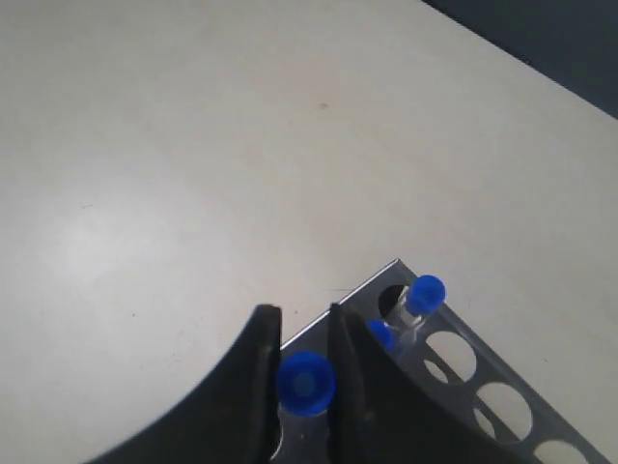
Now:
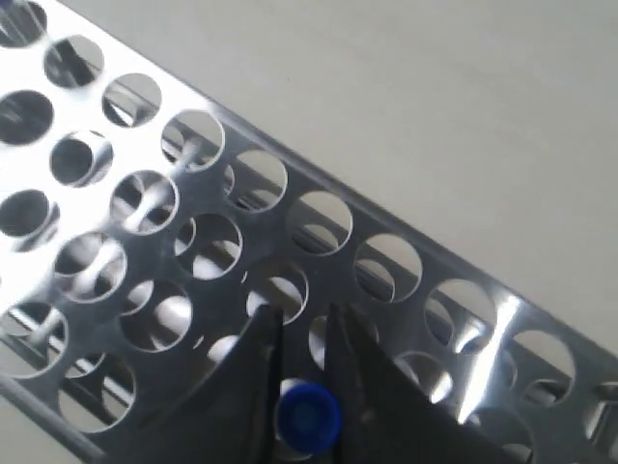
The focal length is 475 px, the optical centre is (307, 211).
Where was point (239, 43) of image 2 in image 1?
[501, 309]
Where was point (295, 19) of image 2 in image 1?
[555, 299]
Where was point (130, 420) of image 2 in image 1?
out of view
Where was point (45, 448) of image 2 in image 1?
out of view
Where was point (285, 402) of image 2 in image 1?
on the gripper
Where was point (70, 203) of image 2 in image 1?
out of view
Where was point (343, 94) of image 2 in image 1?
[604, 389]
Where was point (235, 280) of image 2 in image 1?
out of view
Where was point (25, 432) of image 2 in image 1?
out of view
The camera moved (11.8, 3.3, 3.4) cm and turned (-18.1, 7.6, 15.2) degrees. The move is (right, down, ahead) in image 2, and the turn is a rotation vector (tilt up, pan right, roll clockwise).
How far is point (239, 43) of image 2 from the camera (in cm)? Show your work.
In image 1: (501, 309)
Lens distortion: small
Without the rotation = (501, 309) rotated by (18.1, -7.6, -15.2) degrees = (430, 114)
Parallax in x = 430 - 239 = 191 px
Pixels from centre = 430 - 307 = 123 px
Depth = (focal length × move right - pixels from centre × move ahead) / parallax = (475 × 11.8 - 123 × 3.4) / 191 = (5605 - 418.2) / 191 = 5186.8 / 191 = 27.2 cm
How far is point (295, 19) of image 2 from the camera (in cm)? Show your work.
In image 1: (555, 299)
Lens distortion: small
Without the rotation = (555, 299) rotated by (18.1, -7.6, -15.2) degrees = (476, 91)
Parallax in x = 476 - 295 = 181 px
Pixels from centre = 476 - 307 = 169 px
Depth = (focal length × move right - pixels from centre × move ahead) / parallax = (475 × 11.8 - 169 × 3.4) / 181 = (5605 - 574.6) / 181 = 5030.4 / 181 = 27.8 cm
